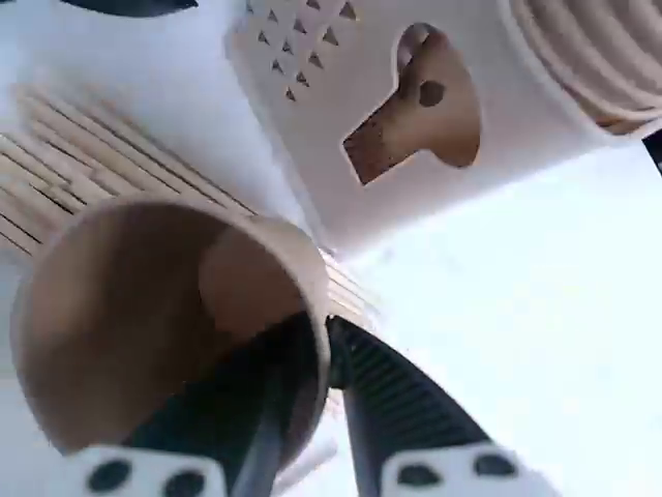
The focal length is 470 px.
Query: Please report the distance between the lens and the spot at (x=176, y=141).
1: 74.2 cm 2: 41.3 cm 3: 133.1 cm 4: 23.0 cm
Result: 4: 23.0 cm
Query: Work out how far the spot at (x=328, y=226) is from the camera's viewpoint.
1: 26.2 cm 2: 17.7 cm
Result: 1: 26.2 cm
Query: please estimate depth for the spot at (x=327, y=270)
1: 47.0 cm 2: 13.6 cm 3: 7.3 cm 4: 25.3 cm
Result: 4: 25.3 cm
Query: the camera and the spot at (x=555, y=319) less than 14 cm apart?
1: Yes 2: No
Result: 2: No
